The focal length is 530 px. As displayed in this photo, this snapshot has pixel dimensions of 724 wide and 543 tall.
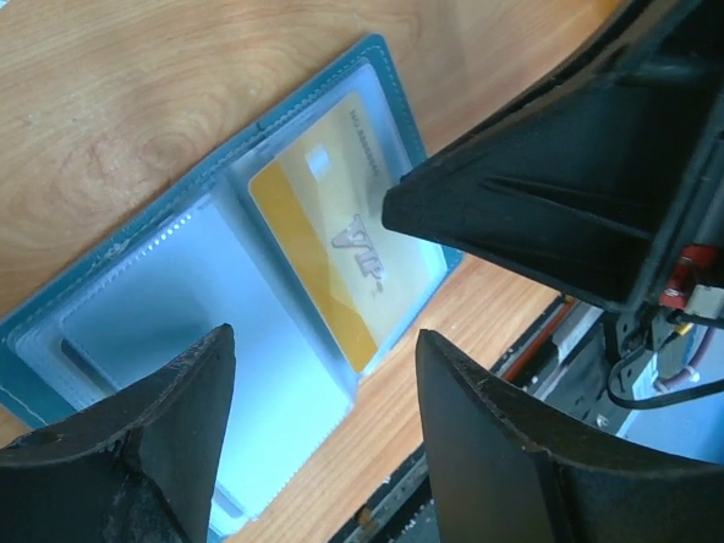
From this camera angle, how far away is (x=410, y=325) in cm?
21.9

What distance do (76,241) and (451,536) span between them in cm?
11.4

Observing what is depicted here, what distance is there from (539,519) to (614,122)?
0.11m

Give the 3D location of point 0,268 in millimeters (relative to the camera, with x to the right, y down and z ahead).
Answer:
(-88, -1, 122)

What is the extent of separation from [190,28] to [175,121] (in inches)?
1.01

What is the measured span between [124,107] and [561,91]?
114 millimetres

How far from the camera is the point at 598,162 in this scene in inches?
5.67

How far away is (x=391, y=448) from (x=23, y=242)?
16.7 cm

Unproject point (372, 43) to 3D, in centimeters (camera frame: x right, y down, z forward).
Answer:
(0.3, -7.8, 18.3)

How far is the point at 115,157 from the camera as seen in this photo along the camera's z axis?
0.447 feet

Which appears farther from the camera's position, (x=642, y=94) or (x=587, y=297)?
(x=587, y=297)

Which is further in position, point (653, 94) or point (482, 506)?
point (653, 94)

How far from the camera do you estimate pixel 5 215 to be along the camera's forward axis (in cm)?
12.2

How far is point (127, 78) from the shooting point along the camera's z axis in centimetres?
13.5

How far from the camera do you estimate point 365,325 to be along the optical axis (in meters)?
0.19

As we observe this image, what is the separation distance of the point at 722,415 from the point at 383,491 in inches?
20.28

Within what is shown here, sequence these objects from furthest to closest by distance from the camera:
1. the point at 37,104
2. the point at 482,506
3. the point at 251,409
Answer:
1. the point at 251,409
2. the point at 37,104
3. the point at 482,506

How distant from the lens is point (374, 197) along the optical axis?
18.7 cm

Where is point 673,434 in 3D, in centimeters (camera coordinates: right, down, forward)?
(27.9, 14.7, 48.7)

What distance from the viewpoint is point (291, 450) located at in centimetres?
17.9

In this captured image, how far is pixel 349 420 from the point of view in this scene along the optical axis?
0.21 m

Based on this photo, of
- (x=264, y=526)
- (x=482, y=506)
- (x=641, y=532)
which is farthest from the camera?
(x=264, y=526)
